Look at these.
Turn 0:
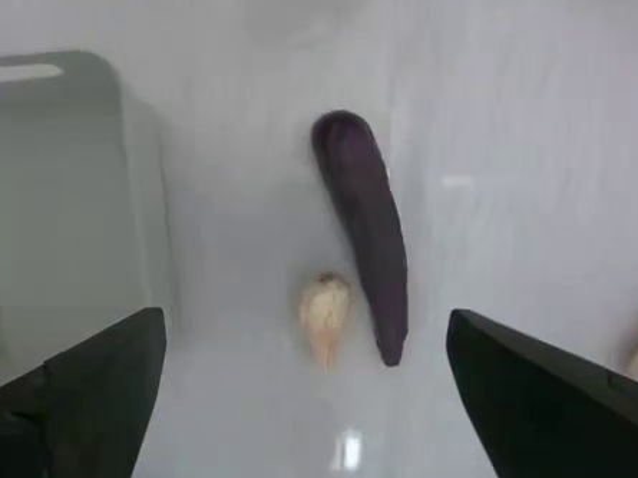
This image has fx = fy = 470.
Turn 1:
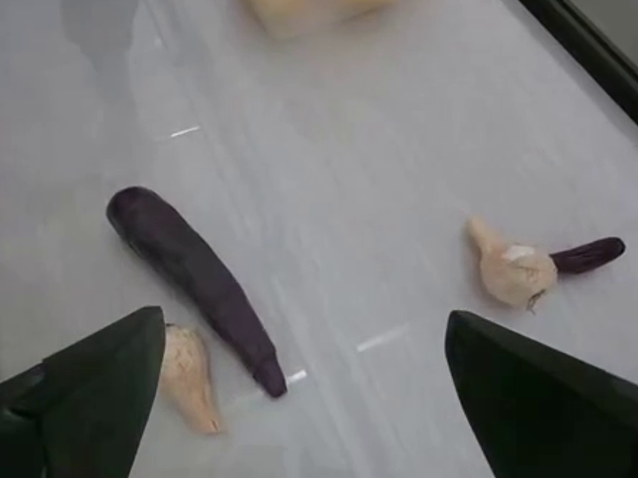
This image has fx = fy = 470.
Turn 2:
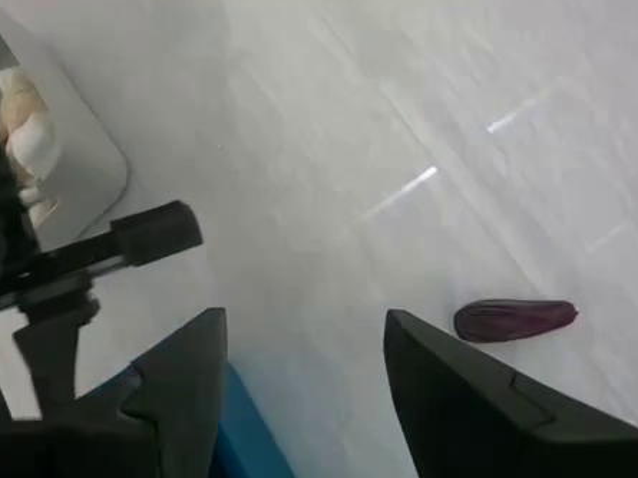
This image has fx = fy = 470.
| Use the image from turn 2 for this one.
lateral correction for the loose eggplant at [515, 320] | right |
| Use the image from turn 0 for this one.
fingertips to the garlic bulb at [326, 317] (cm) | 17.8 |
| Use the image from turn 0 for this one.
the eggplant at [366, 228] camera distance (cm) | 27.8 |
